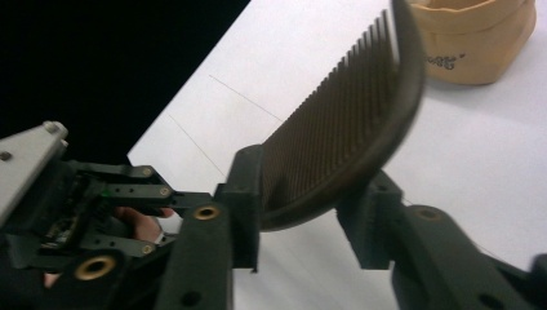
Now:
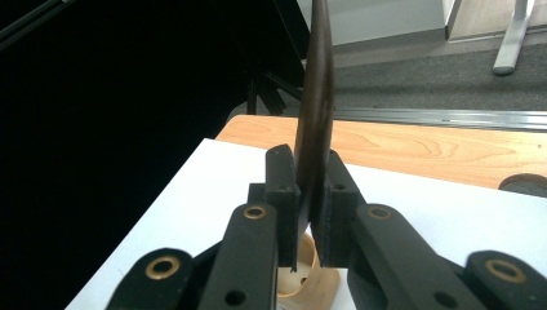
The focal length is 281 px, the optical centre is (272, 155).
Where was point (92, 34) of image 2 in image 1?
out of view
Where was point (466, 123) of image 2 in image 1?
out of view
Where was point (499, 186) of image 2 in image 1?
out of view
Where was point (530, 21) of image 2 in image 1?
out of view
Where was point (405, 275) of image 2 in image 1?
on the gripper
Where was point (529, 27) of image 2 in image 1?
out of view
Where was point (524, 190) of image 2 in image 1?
out of view
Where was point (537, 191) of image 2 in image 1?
out of view
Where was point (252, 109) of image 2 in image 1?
out of view
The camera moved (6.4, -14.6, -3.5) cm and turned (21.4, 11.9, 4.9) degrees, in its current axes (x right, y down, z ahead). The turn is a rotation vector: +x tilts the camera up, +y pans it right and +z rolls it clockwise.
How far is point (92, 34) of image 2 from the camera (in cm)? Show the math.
Same point in image 1: out of view, so can't triangulate
Depth by eye ≈ 98.6 cm
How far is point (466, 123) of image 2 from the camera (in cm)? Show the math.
Same point in image 1: out of view, so can't triangulate
Depth by eye ≈ 103.3 cm
